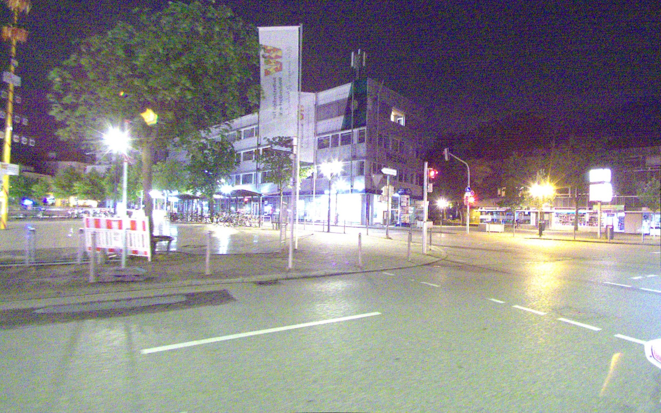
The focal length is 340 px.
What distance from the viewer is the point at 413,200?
47.6 meters

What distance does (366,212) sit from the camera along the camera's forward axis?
129 feet

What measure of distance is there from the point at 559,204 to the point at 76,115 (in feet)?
180

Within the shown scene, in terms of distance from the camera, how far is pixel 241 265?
8.22 metres

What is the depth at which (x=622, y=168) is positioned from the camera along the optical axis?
37.5 m

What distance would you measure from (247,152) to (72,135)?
48.1 metres

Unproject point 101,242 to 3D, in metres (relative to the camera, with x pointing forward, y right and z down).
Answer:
(8.90, -6.07, 0.86)

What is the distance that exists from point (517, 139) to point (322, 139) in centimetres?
4870

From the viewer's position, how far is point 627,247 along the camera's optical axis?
1747cm

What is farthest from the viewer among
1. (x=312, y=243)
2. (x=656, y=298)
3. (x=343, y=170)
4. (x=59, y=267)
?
(x=343, y=170)

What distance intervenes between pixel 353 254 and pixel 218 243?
514cm

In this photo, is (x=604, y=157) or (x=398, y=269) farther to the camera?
(x=604, y=157)

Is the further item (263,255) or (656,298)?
(263,255)

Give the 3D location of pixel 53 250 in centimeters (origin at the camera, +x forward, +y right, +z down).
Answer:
(973, -803, 113)

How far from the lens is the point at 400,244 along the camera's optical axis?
15174mm

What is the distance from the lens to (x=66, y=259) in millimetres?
7768

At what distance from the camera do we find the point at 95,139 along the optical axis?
861 centimetres

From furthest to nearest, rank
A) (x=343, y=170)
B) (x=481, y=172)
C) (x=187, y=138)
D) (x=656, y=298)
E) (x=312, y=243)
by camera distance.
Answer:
(x=481, y=172)
(x=343, y=170)
(x=312, y=243)
(x=187, y=138)
(x=656, y=298)

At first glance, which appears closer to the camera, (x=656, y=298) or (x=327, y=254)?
(x=656, y=298)

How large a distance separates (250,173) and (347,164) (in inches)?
899

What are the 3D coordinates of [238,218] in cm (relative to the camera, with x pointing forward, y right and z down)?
(2515, -701, 66)

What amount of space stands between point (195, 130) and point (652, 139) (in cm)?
5557

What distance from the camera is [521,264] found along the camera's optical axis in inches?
407
